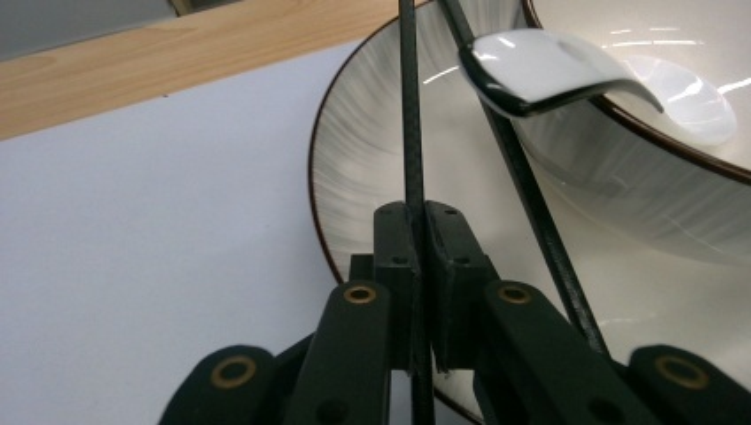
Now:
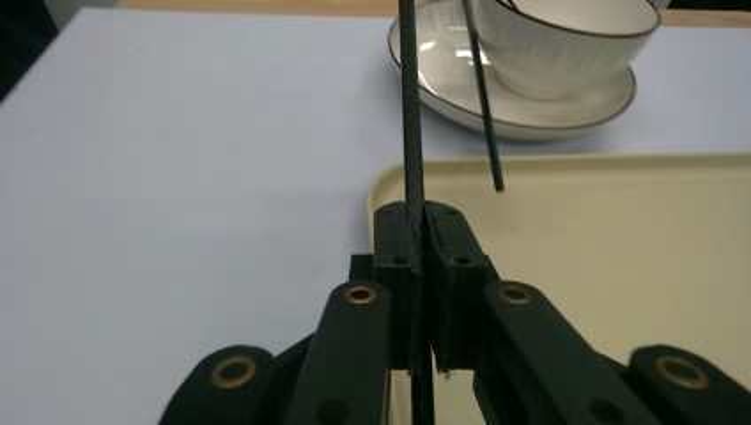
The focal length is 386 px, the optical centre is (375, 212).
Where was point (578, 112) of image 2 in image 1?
out of view
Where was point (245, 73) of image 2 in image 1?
[30, 330]
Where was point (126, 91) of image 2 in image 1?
out of view
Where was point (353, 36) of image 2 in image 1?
[244, 130]
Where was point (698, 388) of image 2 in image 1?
on the gripper
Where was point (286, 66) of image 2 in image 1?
[119, 272]
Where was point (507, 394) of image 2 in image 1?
on the gripper
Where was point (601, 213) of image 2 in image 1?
out of view
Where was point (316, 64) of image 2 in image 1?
[181, 246]
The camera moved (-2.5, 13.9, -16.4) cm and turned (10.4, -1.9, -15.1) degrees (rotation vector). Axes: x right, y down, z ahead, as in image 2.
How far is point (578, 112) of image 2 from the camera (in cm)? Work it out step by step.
Match in image 1: out of view, so can't triangulate
Depth by eye ≈ 27.5 cm
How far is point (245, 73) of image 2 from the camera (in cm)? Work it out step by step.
Match in image 1: (30, 330)
Lens distortion: small
With the camera's turn undone = (30, 330) rotated by (-10.4, 1.9, 15.1) degrees = (7, 308)
Disparity in x = 7 - 245 = -238 px
Pixels from centre = 7 - 375 = -368 px
Depth = (focal length · move right - pixels from centre · move ahead) / disparity = (386 · (-2.5) - (-368) · (-16.4)) / (-238) = (-965 - 6035.2) / (-238) = -7000.2 / (-238) = 29.4 cm
